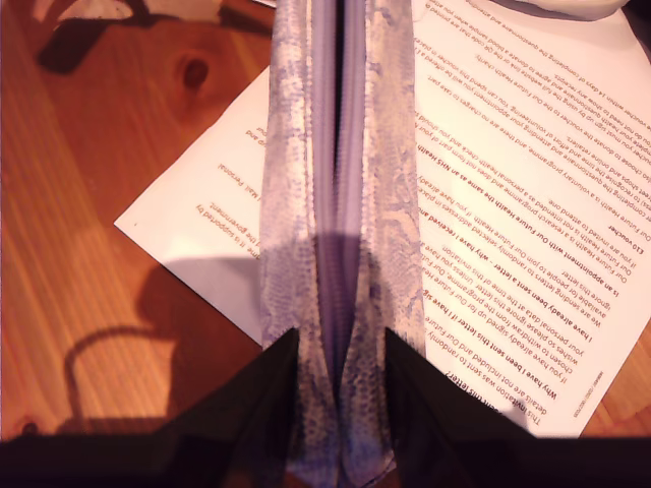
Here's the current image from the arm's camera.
For point (239, 19) and point (86, 224), whose distance to the camera is larger?
point (239, 19)
Is point (511, 24) in excess of 0.11 meters from the lens?
Yep.
Estimate how far from the lens point (114, 258) is. Use m. No need to be exact.
0.20
Compute the depth of point (473, 280) in camera coordinates. Use m. No need to be exact.
0.20
Compute the norm of the vector from point (511, 24) to point (239, 19). Use m. No need to be exact.
0.14
How far is point (114, 258) located from point (526, 51)? Use m. No need to be exact.
0.22
